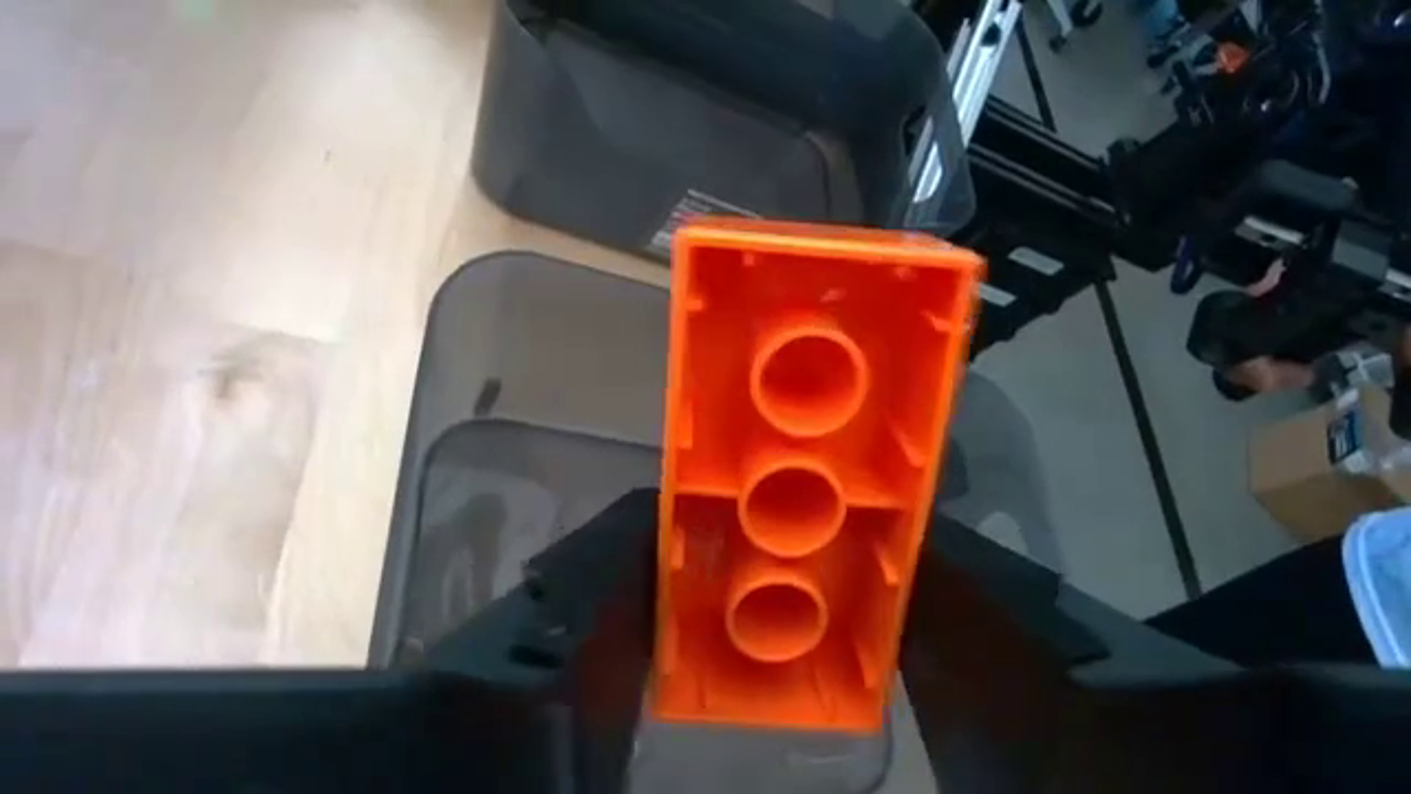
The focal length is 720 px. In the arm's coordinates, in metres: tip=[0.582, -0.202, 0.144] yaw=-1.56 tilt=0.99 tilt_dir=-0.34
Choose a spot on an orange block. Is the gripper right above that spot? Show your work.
Orange block: at (821, 309)
Going straight down, the gripper lands at: (777, 528)
Error right in the image: about -0.016 m, after correcting for the viewing angle (in raw pixels, the point is right of the landing spot)
Error up in the image: about 0.011 m
Image right, in the arm's axes = (cos(yaw), sin(yaw)) = (cos(-1.56), sin(-1.56)) = (0.011, -1.000)
Image up, in the arm's axes = (-sin(yaw), cos(yaw)) = (1.000, 0.011)
Move = error right * image right + error up * image up = -0.016 * (0.011, -1.000) + 0.011 * (1.000, 0.011) = (0.011, 0.016) m
Target = tip + move = (0.582, -0.202) + (0.011, 0.016) = (0.593, -0.186) m
Length of the move = sqrt(0.011^2 + 0.016^2) = 0.019 m
Lined up (within 0.02 m)? 0.019 < 0.02, so yes
